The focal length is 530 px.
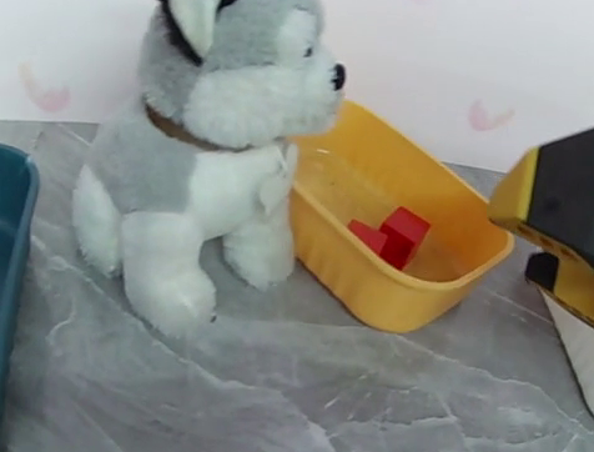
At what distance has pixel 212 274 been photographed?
0.37 metres

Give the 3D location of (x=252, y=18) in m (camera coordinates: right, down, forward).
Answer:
(-0.021, -0.098, 0.232)

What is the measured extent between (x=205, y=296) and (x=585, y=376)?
0.31 meters

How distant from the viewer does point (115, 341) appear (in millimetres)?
307

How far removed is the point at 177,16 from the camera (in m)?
0.22

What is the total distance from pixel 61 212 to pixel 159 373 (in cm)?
16.3

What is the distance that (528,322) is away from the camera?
16.80 inches

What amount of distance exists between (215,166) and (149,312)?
0.10 meters

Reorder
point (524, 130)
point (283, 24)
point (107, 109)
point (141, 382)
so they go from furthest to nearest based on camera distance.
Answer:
point (524, 130) > point (107, 109) > point (141, 382) > point (283, 24)

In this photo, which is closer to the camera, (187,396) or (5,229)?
(187,396)

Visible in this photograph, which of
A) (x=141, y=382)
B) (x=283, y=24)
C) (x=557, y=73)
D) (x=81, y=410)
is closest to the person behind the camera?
(x=283, y=24)

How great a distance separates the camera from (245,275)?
0.37 metres

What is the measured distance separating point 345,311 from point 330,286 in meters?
0.02

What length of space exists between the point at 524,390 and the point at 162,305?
27.5 cm

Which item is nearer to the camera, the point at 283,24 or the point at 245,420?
the point at 283,24

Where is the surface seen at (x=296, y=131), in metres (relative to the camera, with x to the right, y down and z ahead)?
(-0.001, -0.052, 0.288)

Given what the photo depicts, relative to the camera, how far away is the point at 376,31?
1.604ft

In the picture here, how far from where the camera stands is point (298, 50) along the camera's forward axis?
9.87 inches

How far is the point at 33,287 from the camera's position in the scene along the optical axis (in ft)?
1.04

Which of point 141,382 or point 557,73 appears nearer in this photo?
point 141,382

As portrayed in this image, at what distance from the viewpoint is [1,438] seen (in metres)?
0.23

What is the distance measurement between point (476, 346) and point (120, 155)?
0.29m

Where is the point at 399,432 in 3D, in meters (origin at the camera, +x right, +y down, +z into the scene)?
(0.065, 0.130, 0.310)
